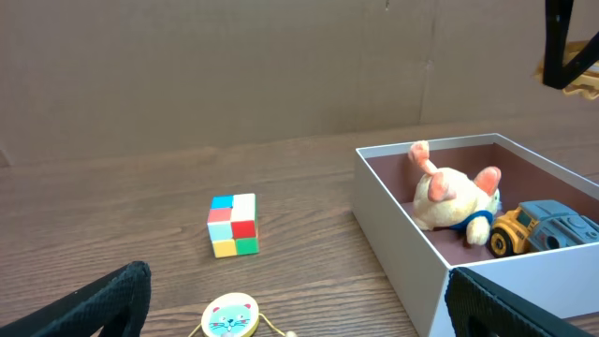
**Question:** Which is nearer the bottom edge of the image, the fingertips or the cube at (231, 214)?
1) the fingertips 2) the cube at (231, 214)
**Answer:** 1

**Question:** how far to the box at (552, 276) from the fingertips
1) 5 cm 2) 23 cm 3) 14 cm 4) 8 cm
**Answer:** 2

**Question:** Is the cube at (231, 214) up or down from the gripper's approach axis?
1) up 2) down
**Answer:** 2

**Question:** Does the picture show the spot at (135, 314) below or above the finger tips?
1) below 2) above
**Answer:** 1

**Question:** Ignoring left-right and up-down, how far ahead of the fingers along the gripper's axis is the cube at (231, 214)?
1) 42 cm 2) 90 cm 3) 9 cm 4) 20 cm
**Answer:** 4

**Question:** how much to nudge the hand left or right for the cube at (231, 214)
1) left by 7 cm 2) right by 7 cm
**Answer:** 1

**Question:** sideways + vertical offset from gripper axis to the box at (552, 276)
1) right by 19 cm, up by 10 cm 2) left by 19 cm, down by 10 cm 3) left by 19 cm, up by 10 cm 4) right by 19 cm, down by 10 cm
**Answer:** 4

